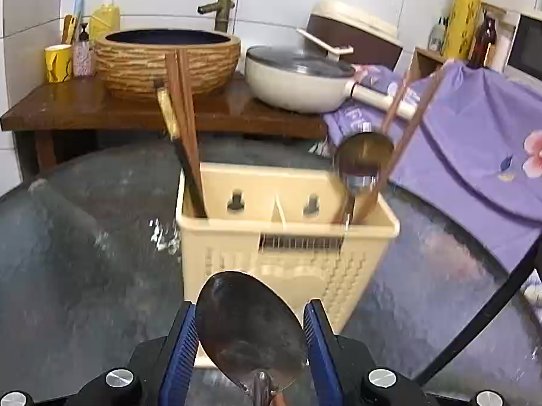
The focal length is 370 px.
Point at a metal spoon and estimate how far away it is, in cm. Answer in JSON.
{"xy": [360, 157], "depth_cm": 24.9}
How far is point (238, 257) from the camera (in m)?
0.22
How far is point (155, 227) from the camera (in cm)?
44.7
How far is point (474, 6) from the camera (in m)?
0.93
